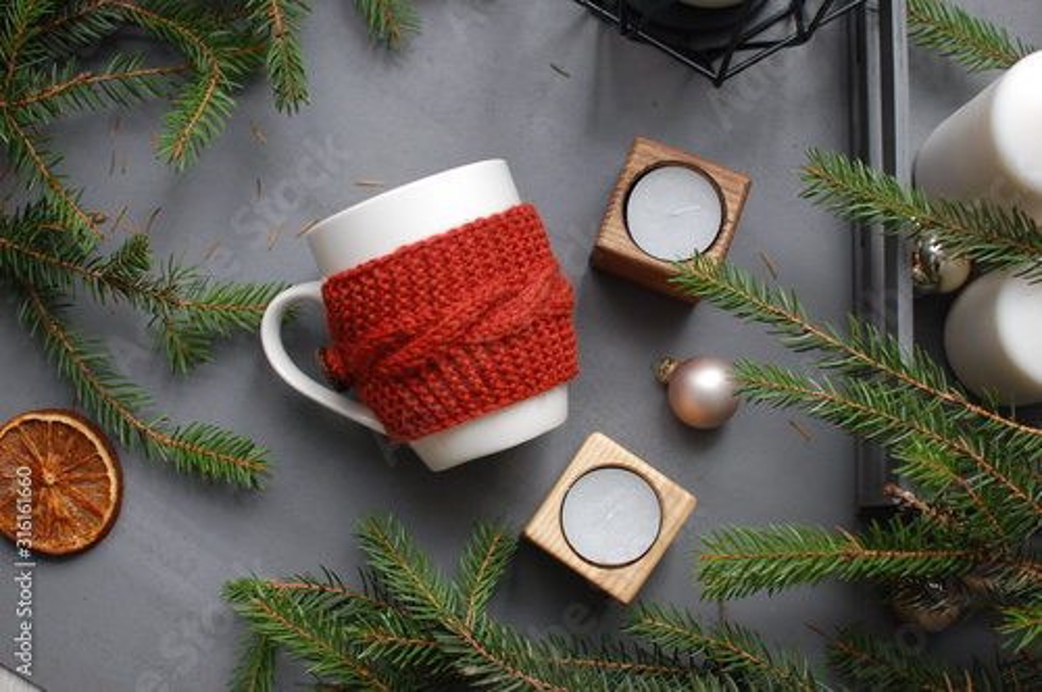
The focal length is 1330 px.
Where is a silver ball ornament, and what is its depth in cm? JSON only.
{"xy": [701, 390], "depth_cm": 54.0}
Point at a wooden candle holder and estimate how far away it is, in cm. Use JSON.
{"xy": [578, 563], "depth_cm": 52.5}
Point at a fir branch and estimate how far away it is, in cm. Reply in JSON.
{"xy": [828, 557], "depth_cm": 45.7}
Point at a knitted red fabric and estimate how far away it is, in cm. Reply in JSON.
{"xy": [453, 326], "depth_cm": 48.0}
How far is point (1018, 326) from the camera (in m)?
0.51
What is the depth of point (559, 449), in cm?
56.3
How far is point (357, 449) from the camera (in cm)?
56.1
